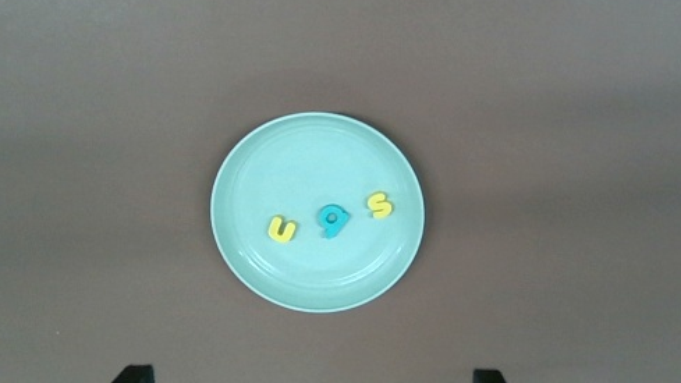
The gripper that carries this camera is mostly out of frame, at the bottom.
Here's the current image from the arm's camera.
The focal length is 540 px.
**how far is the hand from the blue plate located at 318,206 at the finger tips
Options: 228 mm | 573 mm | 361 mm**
361 mm

